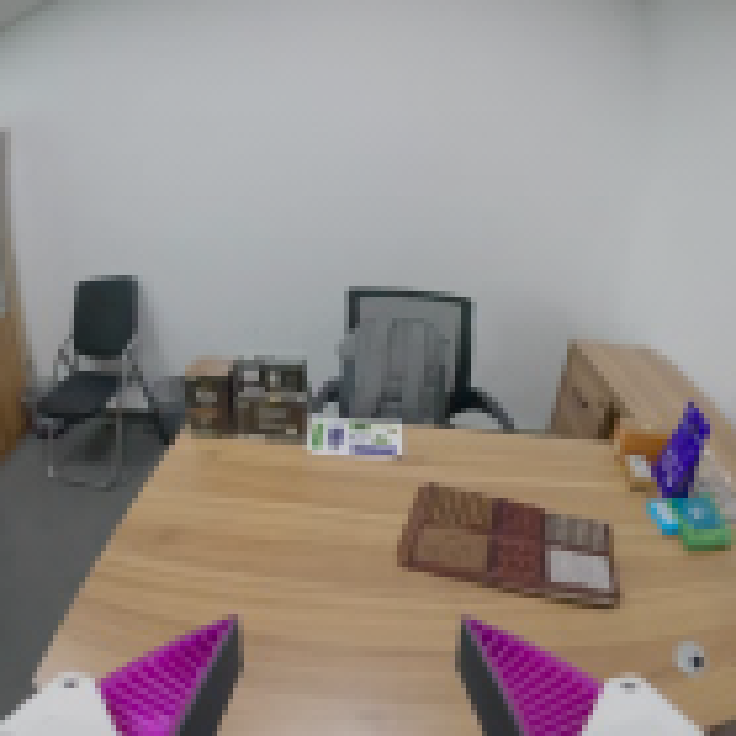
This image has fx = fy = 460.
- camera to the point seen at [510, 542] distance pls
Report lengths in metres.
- 0.674 metres
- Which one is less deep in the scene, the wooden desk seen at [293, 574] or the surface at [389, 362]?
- the wooden desk seen at [293, 574]
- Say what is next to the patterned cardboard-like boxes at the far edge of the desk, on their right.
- A white card or packet with green and purple markings lies on the desk to the right of the boxes.
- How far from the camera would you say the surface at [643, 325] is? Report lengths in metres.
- 1.875 metres
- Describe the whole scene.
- A wooden desk stands in a plain room with pale walls, with a flat brown patchwork-patterned item, some boxes and a few colourful packages on it. Behind it is a mesh-backed office chair with a grey backpack or similar item on it, and a dark folding chair stands to the left. Two gripper fingers with magenta ribbed inner faces reach in from the bottom of the view.
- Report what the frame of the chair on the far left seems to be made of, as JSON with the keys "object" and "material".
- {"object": "frame of the chair on the far left", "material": "metal"}
